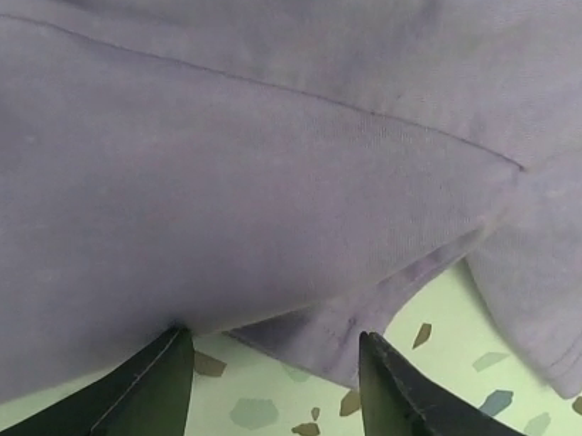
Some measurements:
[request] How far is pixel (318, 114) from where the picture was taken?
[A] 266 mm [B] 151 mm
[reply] B
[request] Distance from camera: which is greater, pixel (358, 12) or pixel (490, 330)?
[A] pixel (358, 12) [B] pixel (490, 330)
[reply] B
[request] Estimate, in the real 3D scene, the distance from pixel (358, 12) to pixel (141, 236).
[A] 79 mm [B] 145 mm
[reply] A
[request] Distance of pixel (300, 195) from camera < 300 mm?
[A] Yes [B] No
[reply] A
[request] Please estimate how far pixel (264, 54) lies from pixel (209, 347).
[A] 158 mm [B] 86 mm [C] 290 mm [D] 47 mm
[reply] B
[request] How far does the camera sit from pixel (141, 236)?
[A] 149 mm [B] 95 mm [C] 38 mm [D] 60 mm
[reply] A
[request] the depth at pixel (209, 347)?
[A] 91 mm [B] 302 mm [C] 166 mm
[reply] C
